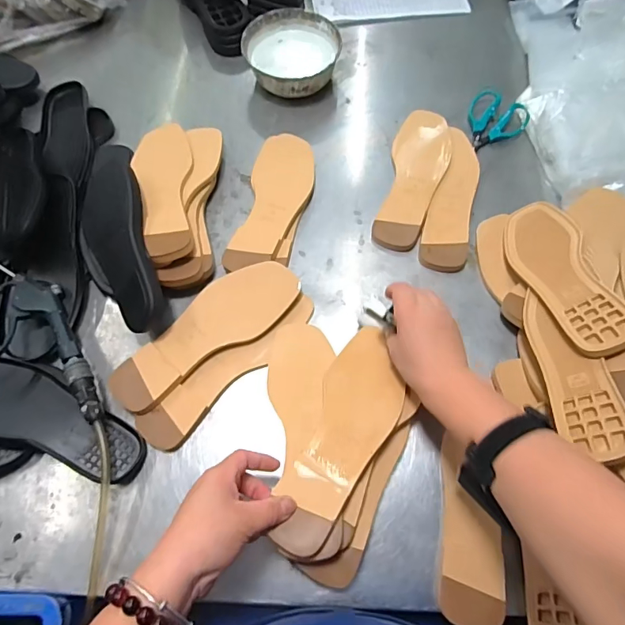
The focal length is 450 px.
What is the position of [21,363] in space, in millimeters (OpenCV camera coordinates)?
(-328, 57, 520)

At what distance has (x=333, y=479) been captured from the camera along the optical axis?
0.429 metres

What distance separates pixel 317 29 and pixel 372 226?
0.349 meters

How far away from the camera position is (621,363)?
43.2 centimetres

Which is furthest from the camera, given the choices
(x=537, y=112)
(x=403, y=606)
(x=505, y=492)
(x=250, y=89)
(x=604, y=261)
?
(x=250, y=89)

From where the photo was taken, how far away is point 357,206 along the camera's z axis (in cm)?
62.7

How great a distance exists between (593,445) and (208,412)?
396 millimetres

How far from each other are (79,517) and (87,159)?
456mm

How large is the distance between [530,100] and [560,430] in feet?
1.588

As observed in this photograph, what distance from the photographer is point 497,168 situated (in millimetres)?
641

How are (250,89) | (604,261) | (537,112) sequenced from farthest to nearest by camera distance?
(250,89)
(537,112)
(604,261)

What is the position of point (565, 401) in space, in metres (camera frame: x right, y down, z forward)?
(0.253, 0.089, 0.443)

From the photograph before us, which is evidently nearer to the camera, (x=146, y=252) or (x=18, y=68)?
(x=146, y=252)

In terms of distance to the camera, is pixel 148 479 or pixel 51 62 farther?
pixel 51 62

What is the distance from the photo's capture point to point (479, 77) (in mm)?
704

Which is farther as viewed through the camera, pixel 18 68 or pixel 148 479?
pixel 18 68

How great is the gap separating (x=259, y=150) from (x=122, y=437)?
1.405 feet

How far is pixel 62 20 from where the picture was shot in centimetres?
76.1

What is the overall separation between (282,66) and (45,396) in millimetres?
570

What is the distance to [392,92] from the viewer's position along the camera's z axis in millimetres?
708

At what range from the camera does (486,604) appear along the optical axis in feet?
1.431

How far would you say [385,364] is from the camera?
19.63 inches

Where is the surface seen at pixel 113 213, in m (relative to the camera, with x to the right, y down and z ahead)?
(-0.238, -0.120, 0.544)
